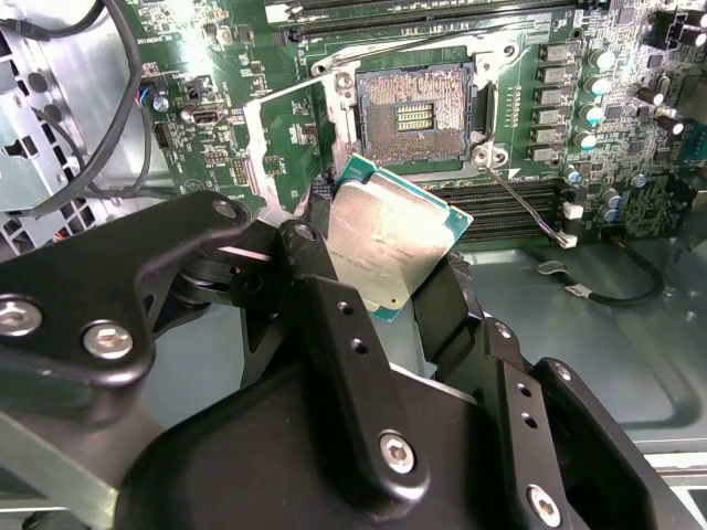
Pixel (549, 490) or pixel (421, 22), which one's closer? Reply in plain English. I'd say pixel (549, 490).
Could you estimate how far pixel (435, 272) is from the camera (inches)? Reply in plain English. Depth: 5.9 inches.
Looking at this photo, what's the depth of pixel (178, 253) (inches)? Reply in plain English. Approximately 3.4 inches.
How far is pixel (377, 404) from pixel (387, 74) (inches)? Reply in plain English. Estimated: 7.5 inches.
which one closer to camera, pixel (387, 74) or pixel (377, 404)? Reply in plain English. Should be pixel (377, 404).
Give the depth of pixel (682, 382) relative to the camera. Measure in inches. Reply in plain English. Roughly 7.5 inches from the viewpoint.
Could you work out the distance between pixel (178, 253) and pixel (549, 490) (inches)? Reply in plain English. Around 3.1 inches.
